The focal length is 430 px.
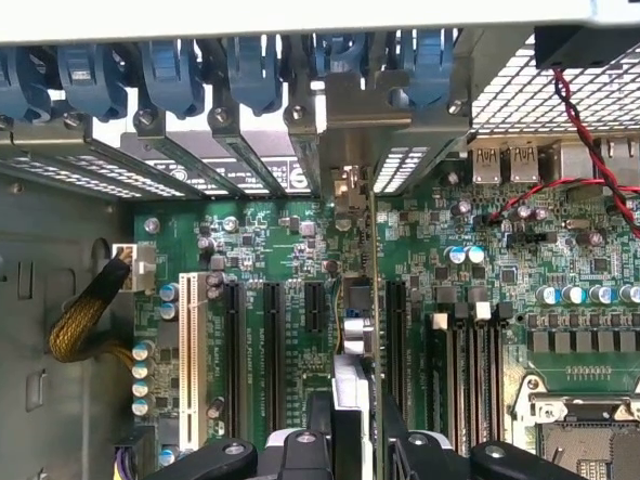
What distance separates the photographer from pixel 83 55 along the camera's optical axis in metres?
0.099

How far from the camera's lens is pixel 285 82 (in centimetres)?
11.0

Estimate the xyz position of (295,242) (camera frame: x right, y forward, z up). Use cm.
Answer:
(-1.3, 22.2, -0.1)

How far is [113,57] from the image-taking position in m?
0.105

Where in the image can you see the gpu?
[349,384]

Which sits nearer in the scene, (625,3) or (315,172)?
(625,3)

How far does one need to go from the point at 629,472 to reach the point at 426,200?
0.166 metres

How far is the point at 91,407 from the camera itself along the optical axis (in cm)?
19.6

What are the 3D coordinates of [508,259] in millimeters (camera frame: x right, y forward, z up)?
(96, 216, -10)

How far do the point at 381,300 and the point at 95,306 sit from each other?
13.0cm

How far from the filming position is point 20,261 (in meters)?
0.155

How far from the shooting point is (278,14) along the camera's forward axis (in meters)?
0.070

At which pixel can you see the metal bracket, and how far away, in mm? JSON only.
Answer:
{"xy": [365, 111], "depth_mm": 109}

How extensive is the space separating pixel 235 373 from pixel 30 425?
88 millimetres

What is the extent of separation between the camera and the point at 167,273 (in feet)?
0.731

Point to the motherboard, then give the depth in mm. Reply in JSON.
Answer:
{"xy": [461, 303], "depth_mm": 197}

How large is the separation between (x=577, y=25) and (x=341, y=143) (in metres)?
0.063

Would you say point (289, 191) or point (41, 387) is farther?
point (289, 191)

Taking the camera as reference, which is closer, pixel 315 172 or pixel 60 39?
pixel 60 39

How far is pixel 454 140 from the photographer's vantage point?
0.121m
